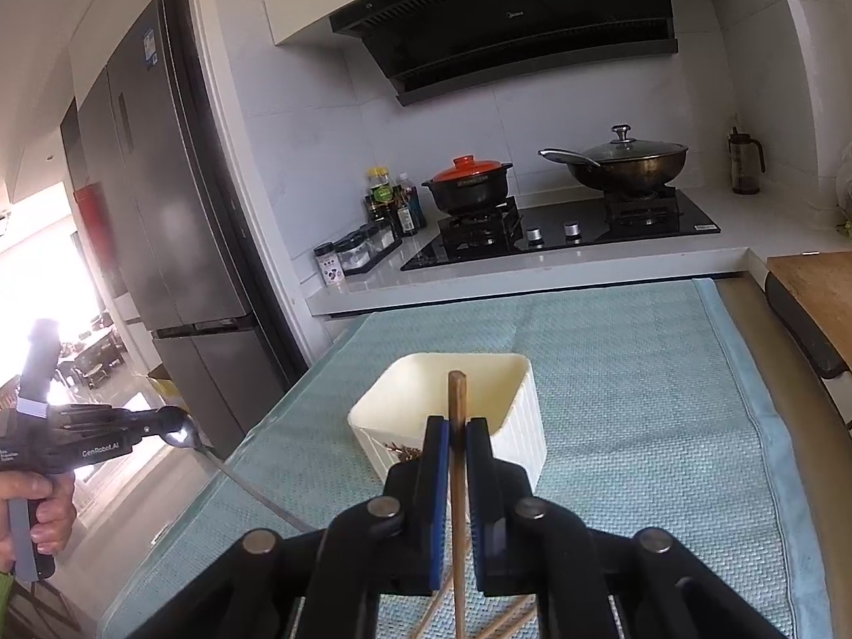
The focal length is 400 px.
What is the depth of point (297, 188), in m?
1.00
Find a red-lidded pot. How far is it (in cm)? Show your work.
Position in the image: (477, 185)
Opposite edges: (430, 191), (506, 176)
Span in the image = √((506 - 430)² + (191 - 176)²) = 77 px
Physical span ≈ 20.3 cm
Depth = focal length × physical span / span in the image = 400 × 20.3 / 77 = 105.5 cm
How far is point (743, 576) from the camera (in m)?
0.22
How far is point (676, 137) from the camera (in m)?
1.02
